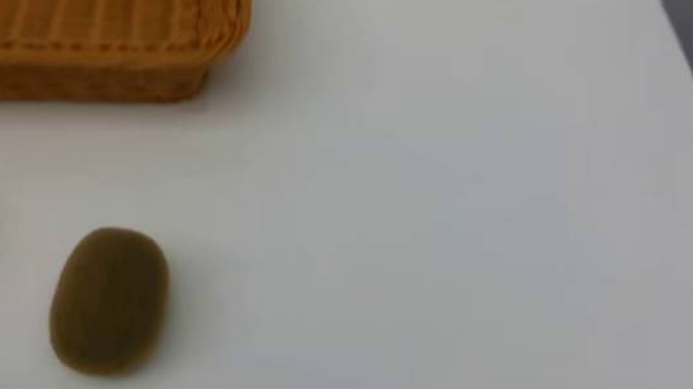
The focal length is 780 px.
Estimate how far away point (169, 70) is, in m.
0.464
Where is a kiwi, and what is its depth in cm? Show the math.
Position in the image: (108, 301)
Endpoints: (90, 374), (131, 229)
Apparent size = sqrt((131 - 90)**2 + (374 - 229)**2) = 151 px
Actual size ~ 7.9 cm
Distance from the camera = focal length * actual size / apparent size = 780 * 7.9 / 151 = 40.8 cm
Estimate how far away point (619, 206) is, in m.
0.486
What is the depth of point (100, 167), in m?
0.486
